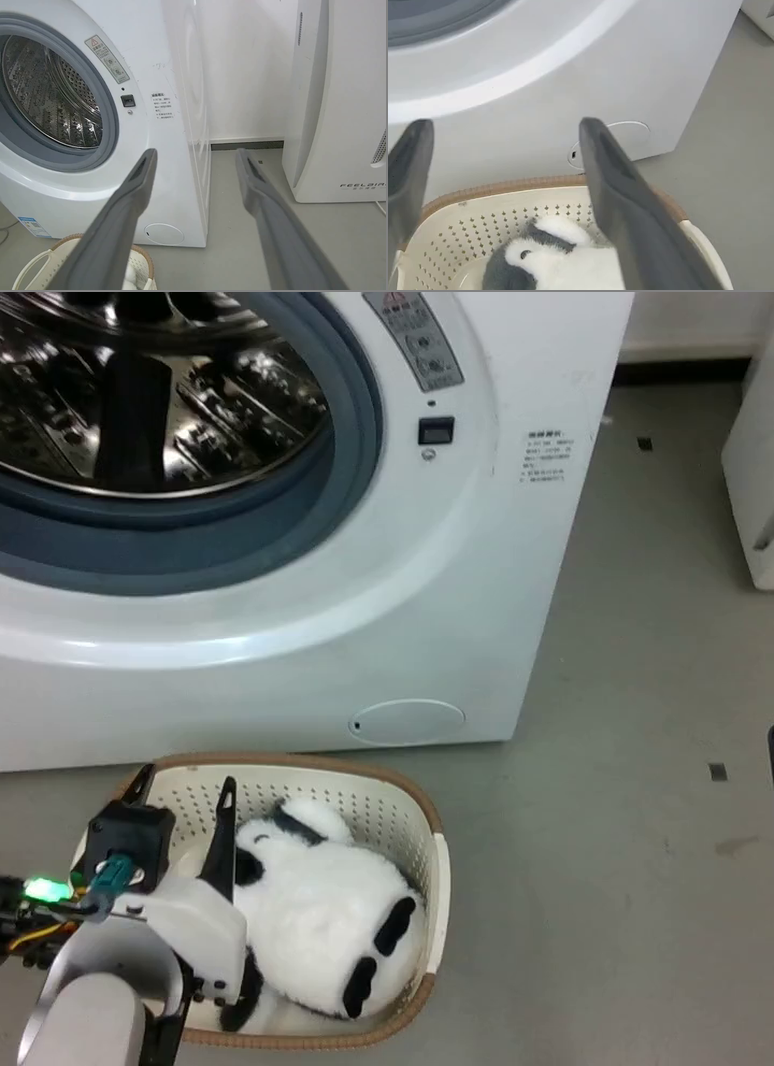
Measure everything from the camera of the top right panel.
- Which has the lower depth value, the spot at column 502, row 4 or the spot at column 767, row 206?
- the spot at column 502, row 4
- Is the camera closer to the spot at column 720, row 217 than to the spot at column 431, row 281? (yes/no)
- no
- Estimate the camera's range to the spot at column 448, row 68. (Unit: centimetres) Roughly is fine.
- ~33 cm
- Does the spot at column 463, row 218 or the spot at column 424, row 75 sit farther from the camera?
- the spot at column 463, row 218
- What is the distance between the spot at column 502, row 4 and the spot at column 767, row 206, measured point to point? (Unit: centimetres) Roughly is fine.
- ~48 cm
- How far apart are the spot at column 431, row 281 and the spot at column 448, row 68 in real space, point to point? (Unit: centimetres) Roughly is fine.
- ~26 cm
- How far do you reckon the spot at column 424, row 75 is from the spot at column 463, row 218? (Unit: centimetres) Roughly is fine.
- ~18 cm
